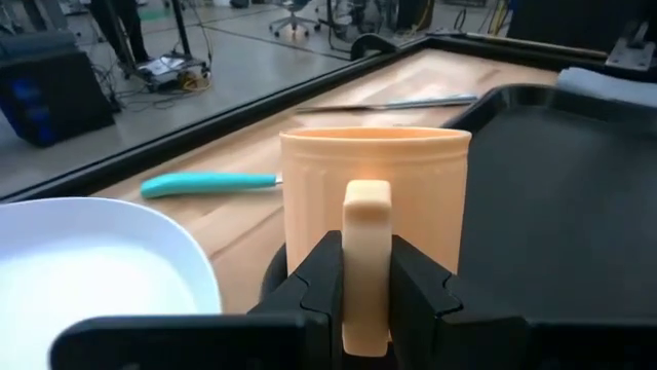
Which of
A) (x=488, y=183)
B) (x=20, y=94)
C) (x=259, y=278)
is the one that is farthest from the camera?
(x=20, y=94)

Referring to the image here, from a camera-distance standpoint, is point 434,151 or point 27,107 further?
point 27,107

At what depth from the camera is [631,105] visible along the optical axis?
14.28 inches

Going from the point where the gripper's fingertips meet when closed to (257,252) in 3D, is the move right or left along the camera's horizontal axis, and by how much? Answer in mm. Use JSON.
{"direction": "left", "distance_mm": 61}

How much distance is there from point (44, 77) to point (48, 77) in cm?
2.1

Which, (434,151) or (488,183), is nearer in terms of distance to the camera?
(434,151)

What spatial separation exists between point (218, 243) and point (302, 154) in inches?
5.61

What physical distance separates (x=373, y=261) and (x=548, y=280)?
0.175m

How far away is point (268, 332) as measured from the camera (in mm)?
35

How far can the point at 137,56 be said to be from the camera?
3.174m

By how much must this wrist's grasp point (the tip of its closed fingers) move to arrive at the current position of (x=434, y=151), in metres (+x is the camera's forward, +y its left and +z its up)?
(0.007, -0.026, 0.032)

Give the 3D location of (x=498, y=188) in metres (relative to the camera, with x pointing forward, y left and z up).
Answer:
(0.281, -0.142, 0.000)

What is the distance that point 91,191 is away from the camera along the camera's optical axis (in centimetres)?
27.6

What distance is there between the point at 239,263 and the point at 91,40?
458.9 centimetres

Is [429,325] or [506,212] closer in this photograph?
[429,325]

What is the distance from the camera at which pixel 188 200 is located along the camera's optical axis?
272 mm

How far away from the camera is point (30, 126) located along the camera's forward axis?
2156 millimetres

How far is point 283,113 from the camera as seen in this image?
401mm

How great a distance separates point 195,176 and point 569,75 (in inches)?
19.38

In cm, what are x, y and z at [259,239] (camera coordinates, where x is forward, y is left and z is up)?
(23.7, 5.1, -3.7)

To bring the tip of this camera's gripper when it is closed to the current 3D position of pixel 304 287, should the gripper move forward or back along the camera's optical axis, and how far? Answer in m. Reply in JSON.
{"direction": "back", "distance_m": 0.041}

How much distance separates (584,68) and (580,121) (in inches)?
7.18

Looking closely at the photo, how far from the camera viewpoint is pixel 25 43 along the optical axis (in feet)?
6.820

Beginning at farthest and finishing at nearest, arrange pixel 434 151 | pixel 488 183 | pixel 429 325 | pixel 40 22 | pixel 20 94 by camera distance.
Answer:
pixel 40 22 > pixel 20 94 > pixel 488 183 > pixel 434 151 > pixel 429 325

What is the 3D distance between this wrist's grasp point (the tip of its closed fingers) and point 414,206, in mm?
24

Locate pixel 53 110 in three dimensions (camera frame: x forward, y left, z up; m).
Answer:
(2.220, 1.873, 0.528)

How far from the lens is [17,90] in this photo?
2041 mm
